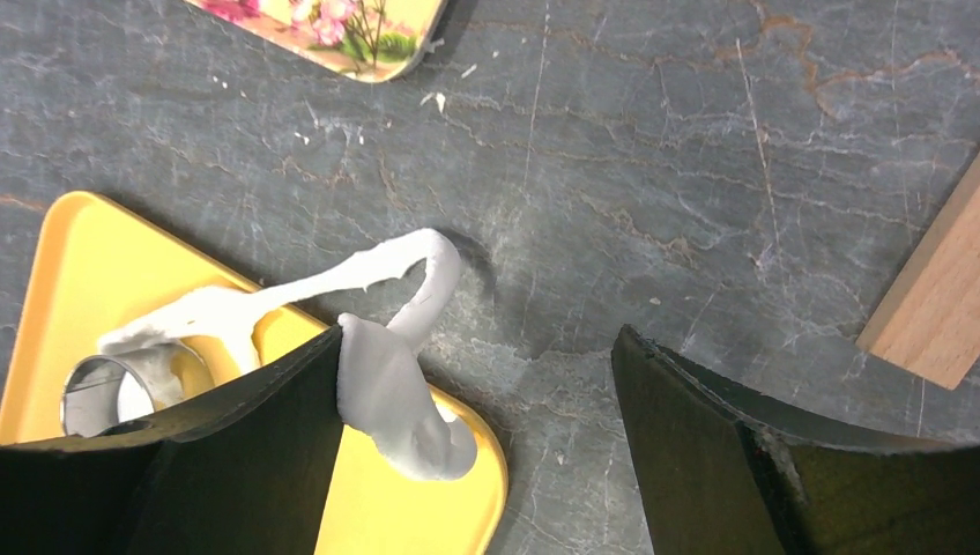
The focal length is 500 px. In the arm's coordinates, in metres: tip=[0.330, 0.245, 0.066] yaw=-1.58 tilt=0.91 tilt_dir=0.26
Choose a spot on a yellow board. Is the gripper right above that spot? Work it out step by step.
Yellow board: at (113, 268)
Spot straight below the gripper: (531, 316)
Error right in the image ≈ -0.248 m
Error up in the image ≈ 0.019 m
Image right, in the arm's axes = (cos(yaw), sin(yaw)) = (cos(-1.58), sin(-1.58)) = (-0.009, -1.000)
Image up, in the arm's axes = (-sin(yaw), cos(yaw)) = (1.000, -0.009)
Move = error right × image right + error up × image up = -0.248 × (-0.009, -1.000) + 0.019 × (1.000, -0.009) = (0.021, 0.248) m
Target = tip + move = (0.330, 0.245) + (0.021, 0.248) = (0.351, 0.493) m
Distance to move = √(0.021² + 0.248²) = 0.249 m
Lined up (within 0.02 m)? 0.249 ≥ 0.02, so no
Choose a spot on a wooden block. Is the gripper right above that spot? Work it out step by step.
Wooden block: at (920, 332)
Spot straight below the gripper: (531, 316)
Error right in the image ≈ 0.126 m
Error up in the image ≈ 0.000 m
Image right, in the arm's axes = (cos(yaw), sin(yaw)) = (cos(-1.58), sin(-1.58)) = (-0.009, -1.000)
Image up, in the arm's axes = (-sin(yaw), cos(yaw)) = (1.000, -0.009)
Move = error right × image right + error up × image up = 0.126 × (-0.009, -1.000) + 0.000 × (1.000, -0.009) = (-0.001, -0.126) m
Target = tip + move = (0.330, 0.245) + (-0.001, -0.126) = (0.329, 0.119) m
Distance to move = √((-0.001)² + (-0.126)²) = 0.126 m
Lined up (within 0.02 m)? 0.126 ≥ 0.02, so no
